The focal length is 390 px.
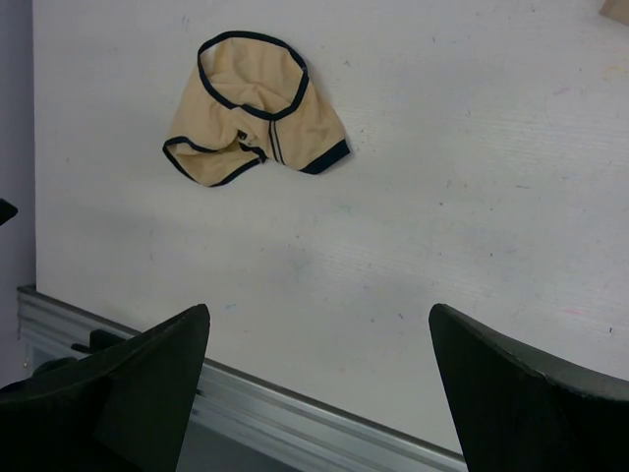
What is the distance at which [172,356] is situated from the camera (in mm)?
114

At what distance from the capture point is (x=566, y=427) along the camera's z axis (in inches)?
2.75

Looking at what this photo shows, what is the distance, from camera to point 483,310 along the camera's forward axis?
0.367 m

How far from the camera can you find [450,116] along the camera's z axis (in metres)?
0.358

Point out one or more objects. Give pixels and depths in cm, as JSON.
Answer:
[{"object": "underwear", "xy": [251, 113], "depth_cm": 40.2}]

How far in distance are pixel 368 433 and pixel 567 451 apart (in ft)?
1.314

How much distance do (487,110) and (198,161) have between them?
31.7 cm

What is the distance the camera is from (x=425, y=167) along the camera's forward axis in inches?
14.66

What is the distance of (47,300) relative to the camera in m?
0.639

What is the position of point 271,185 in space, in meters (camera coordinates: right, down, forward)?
(-0.058, -0.065, 0.444)

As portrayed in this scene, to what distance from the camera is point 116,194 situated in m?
0.549

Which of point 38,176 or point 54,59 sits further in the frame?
point 38,176

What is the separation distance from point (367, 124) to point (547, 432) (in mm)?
352

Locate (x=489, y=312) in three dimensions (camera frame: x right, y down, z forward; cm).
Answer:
(15.9, 6.6, 36.5)

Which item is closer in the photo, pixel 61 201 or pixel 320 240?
pixel 320 240

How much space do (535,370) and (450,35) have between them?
13.83 inches

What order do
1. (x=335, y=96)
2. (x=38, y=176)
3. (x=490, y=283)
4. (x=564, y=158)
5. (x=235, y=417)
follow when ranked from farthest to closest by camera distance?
(x=38, y=176) → (x=235, y=417) → (x=335, y=96) → (x=490, y=283) → (x=564, y=158)

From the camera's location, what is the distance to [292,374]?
0.463 m
